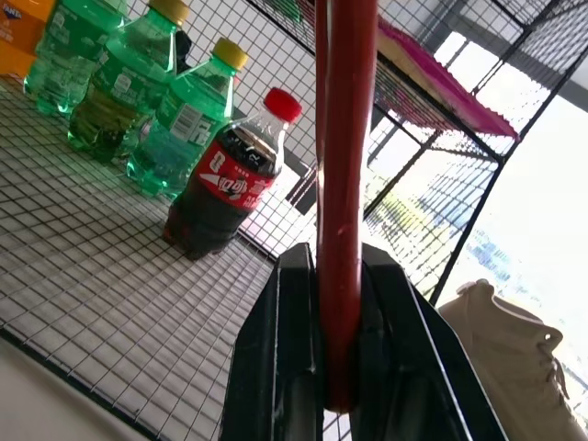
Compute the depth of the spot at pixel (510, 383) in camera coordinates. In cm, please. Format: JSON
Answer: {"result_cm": 40.2}
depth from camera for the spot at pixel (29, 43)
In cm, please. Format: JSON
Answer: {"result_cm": 31.4}
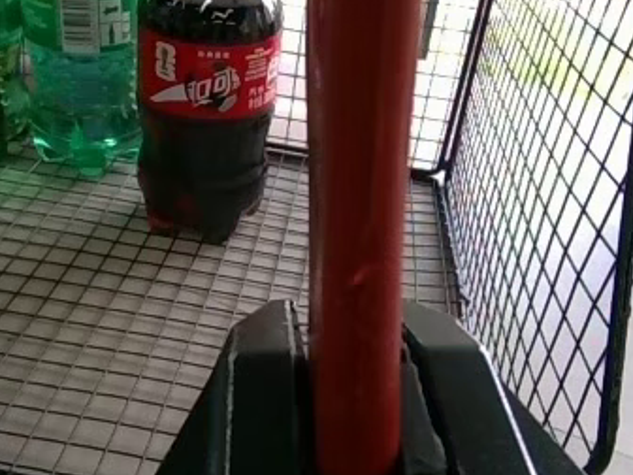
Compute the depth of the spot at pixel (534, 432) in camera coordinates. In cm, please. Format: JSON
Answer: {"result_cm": 6.7}
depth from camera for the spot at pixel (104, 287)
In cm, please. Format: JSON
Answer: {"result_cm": 29.3}
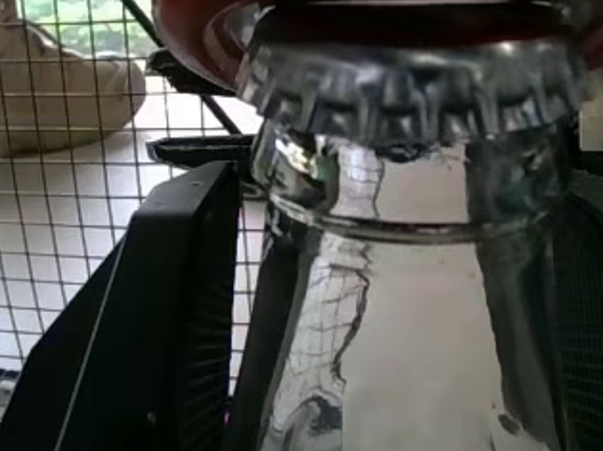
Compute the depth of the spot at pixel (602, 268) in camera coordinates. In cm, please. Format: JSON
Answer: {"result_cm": 7.6}
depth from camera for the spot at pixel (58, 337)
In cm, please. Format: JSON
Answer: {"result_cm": 7.2}
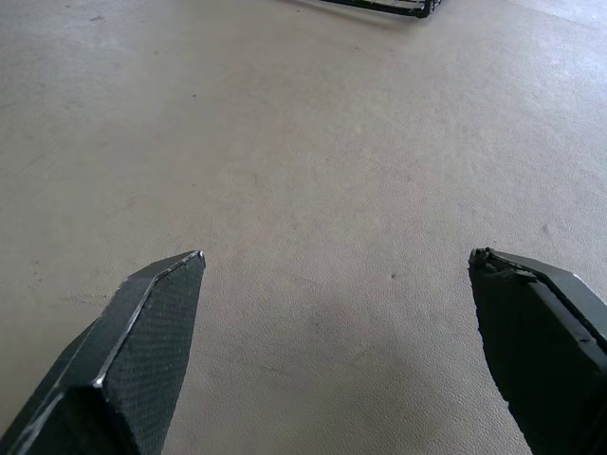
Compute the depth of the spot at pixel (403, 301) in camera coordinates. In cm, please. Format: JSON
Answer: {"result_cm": 11.6}
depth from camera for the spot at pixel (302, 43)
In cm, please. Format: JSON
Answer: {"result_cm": 20.8}
